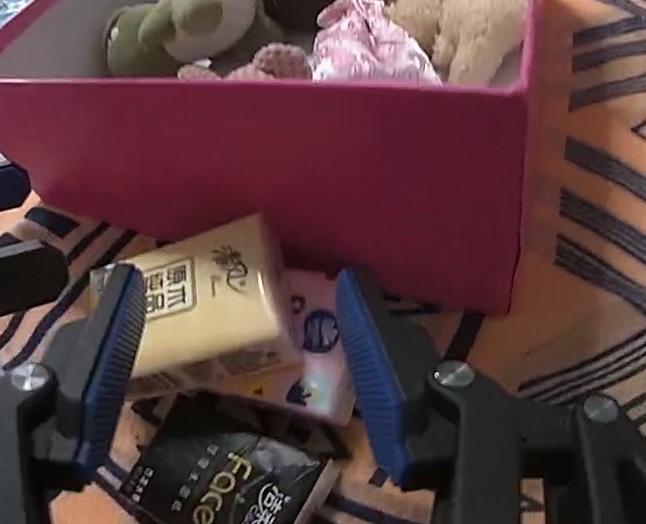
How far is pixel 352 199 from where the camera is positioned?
159 mm

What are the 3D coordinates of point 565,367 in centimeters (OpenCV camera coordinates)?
(8.7, 4.1, 16.9)

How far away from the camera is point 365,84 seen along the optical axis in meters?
0.116

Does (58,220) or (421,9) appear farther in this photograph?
(58,220)

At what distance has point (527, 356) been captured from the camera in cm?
17.6

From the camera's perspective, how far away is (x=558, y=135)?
0.225 m

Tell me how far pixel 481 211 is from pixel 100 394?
107 mm

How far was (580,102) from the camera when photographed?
231mm

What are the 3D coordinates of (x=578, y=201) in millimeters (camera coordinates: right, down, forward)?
(111, -20, 203)

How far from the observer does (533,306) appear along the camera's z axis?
0.608ft

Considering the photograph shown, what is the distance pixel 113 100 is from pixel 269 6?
7.17 inches

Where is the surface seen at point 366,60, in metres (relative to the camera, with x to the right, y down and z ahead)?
(0.022, -0.092, 0.227)

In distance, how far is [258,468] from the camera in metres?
0.160

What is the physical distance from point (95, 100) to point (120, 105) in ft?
0.043

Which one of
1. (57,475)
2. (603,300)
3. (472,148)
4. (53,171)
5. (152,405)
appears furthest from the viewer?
(53,171)

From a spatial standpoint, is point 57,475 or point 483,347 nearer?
point 57,475

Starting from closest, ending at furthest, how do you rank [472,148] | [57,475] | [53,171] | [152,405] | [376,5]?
[57,475]
[472,148]
[152,405]
[53,171]
[376,5]

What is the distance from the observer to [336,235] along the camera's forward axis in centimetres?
18.1

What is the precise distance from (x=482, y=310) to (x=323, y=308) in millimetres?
60

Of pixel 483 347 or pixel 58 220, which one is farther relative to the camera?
pixel 58 220

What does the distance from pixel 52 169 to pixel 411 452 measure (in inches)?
9.43

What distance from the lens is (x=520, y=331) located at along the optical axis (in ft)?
0.595
